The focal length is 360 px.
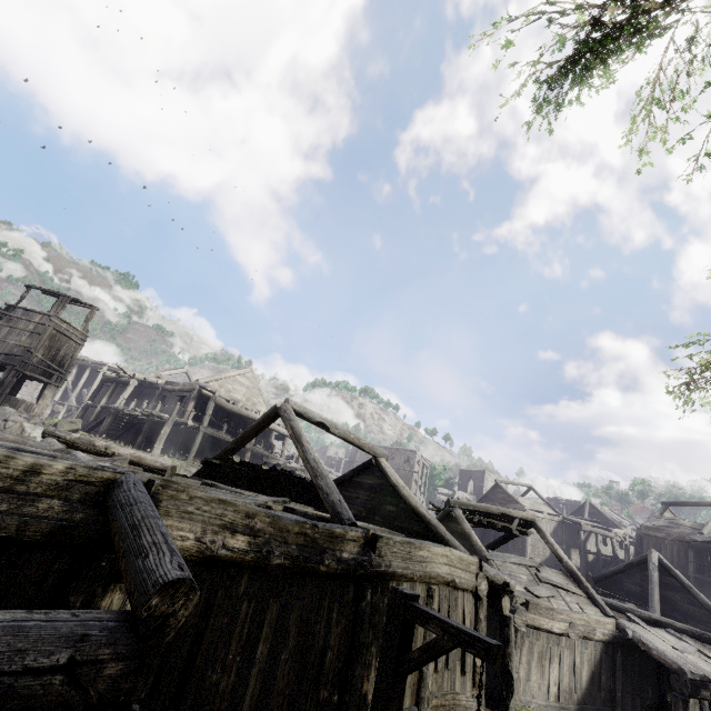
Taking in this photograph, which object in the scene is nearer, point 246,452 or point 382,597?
point 382,597

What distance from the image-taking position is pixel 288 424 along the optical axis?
10.8 m

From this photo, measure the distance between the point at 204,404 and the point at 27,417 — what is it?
11982mm

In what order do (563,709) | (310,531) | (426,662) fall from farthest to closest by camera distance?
(563,709)
(310,531)
(426,662)

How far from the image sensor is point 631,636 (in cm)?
1375

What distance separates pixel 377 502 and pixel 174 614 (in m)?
11.3

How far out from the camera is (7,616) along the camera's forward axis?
2229mm

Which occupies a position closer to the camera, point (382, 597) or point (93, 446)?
point (382, 597)

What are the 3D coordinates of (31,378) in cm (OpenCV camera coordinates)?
(-2154, 151, 2364)

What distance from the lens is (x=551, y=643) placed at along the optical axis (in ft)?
43.4

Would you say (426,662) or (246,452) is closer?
(426,662)

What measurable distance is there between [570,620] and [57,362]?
32.4 metres

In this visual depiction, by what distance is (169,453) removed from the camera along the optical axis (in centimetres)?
2377

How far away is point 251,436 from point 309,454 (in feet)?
12.1

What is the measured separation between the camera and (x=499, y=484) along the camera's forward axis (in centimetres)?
4384

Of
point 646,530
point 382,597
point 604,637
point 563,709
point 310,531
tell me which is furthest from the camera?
point 646,530

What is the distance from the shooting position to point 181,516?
4840mm

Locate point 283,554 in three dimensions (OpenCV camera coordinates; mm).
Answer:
(-1163, 3236, 5770)

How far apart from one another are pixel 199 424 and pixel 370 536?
769 inches

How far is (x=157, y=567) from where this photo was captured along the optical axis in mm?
2766

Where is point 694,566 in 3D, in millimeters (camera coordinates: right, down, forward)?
(26090, 16183, 27328)

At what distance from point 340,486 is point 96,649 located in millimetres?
12981

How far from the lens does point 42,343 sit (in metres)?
23.1
